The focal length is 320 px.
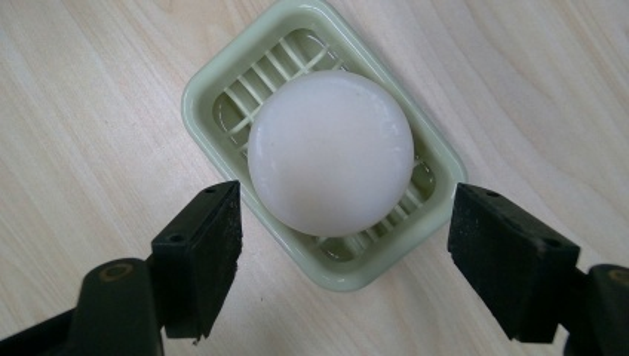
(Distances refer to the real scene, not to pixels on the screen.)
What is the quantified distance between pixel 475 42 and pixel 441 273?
0.401 ft

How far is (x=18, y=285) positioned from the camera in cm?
19.0

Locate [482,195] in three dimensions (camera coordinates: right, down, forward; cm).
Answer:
(4.6, 0.5, 8.8)

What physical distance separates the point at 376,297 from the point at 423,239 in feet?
0.182

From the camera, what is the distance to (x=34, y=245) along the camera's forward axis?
18.8cm

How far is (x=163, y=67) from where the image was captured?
177 millimetres

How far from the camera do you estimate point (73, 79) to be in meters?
0.181

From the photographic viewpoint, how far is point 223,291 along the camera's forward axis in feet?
0.277

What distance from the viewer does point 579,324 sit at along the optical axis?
6.2 centimetres

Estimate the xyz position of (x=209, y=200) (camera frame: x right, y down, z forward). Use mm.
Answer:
(-28, 6, 86)

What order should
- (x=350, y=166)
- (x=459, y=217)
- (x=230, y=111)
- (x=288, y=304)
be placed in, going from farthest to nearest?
(x=288, y=304) → (x=230, y=111) → (x=350, y=166) → (x=459, y=217)

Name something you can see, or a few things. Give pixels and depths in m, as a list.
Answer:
- round white soap bar [331,153]: 0.117 m
- pale green slatted soap dish [215,82]: 0.145 m

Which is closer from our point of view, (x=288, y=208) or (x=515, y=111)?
(x=288, y=208)

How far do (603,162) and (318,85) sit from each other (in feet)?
0.514

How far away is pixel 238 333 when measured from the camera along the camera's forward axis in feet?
0.601

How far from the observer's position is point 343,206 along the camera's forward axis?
0.389 ft

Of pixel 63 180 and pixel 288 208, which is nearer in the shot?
pixel 288 208
